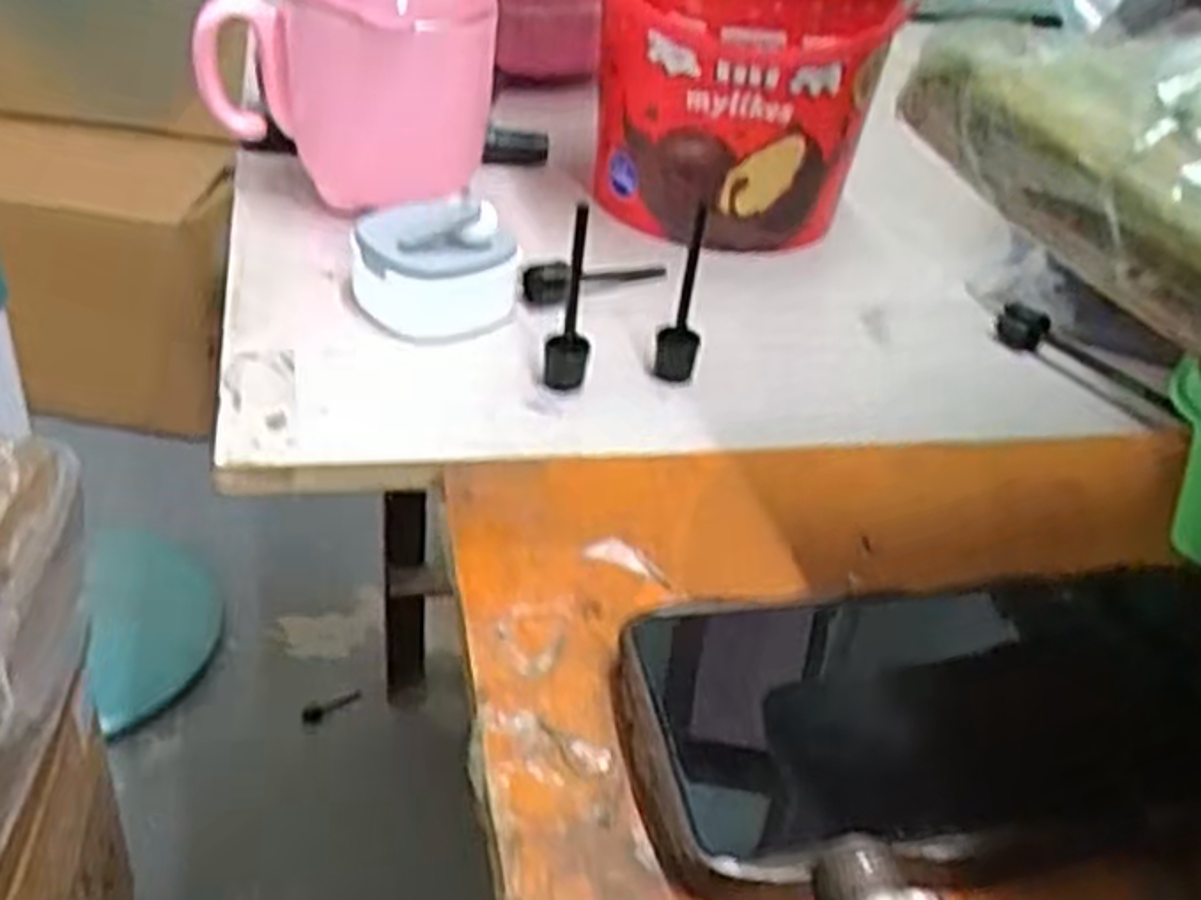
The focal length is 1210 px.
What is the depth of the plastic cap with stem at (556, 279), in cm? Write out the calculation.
Edge pixels: (522, 296), (666, 267)
True span ~ 5.5 cm
Span in the image = sqrt((666 - 522)**2 + (296 - 267)**2) = 147 px
Distance from the camera = focal length * true span / span in the image = 1210 * 5.5 / 147 = 45.3 cm
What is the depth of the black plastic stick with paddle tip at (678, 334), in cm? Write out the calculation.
Edge pixels: (706, 204), (664, 382)
True span ~ 6.1 cm
Span in the image = sqrt((706 - 664)**2 + (382 - 204)**2) = 183 px
Distance from the camera = focal length * true span / span in the image = 1210 * 6.1 / 183 = 40.3 cm
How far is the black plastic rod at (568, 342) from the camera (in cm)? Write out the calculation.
Edge pixels: (588, 204), (557, 392)
True span ~ 6.1 cm
Span in the image = sqrt((588 - 557)**2 + (392 - 204)**2) = 191 px
Distance from the camera = focal length * true span / span in the image = 1210 * 6.1 / 191 = 38.6 cm
